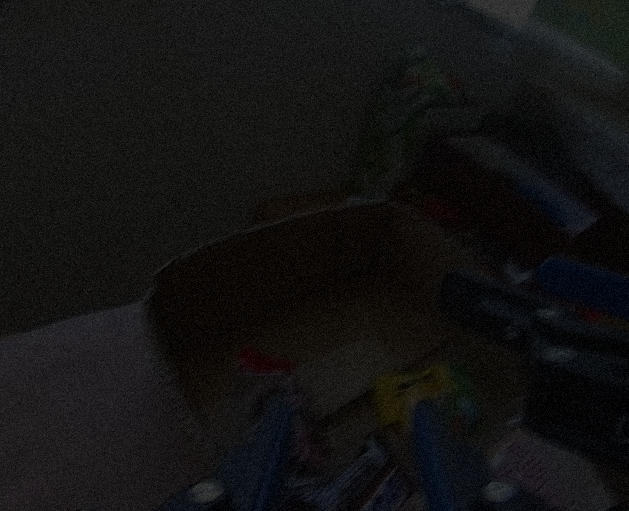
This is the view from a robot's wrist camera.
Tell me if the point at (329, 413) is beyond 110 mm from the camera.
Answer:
Yes
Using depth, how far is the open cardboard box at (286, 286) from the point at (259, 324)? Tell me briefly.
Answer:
29 mm or so.
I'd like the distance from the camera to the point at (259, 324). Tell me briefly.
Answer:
251 mm or so.
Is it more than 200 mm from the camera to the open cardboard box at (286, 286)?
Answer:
Yes
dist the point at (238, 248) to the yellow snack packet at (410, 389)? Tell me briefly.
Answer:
About 118 mm, straight-line.
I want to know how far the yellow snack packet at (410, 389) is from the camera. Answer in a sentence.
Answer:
It's roughly 215 mm from the lens.
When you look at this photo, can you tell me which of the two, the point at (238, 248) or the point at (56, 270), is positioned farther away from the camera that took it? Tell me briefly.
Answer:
The point at (56, 270), I'd say.
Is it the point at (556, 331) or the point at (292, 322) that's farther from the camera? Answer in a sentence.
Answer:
The point at (292, 322) lies farther out.
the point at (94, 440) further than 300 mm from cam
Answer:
No
